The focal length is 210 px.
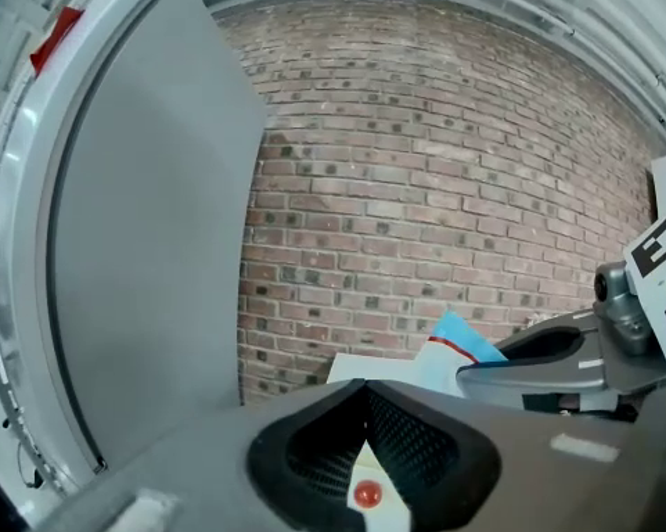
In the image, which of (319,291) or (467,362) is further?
(319,291)

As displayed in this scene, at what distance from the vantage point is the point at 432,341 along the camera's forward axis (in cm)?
14.6

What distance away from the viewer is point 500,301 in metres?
0.55

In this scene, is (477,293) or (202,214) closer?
(202,214)

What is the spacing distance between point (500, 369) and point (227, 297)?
0.61 m

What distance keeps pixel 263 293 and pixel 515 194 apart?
91.7 cm

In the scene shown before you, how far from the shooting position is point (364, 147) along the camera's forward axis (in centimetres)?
61.7

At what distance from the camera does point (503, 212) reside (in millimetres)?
551

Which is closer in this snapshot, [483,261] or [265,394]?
[483,261]

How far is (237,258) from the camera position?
59.2 centimetres

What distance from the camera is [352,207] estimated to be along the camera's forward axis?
62.5cm

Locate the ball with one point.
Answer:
[366, 495]

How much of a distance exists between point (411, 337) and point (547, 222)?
25.88 inches

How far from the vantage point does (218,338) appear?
1.690 feet

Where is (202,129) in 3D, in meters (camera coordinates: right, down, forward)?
(-0.273, -0.281, 0.364)

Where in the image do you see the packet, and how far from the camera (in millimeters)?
(463,342), 131 millimeters

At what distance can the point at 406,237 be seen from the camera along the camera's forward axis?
60.2 centimetres

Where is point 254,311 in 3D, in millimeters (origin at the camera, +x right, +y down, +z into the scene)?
(-266, 148, 677)

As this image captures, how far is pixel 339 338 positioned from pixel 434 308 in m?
0.31
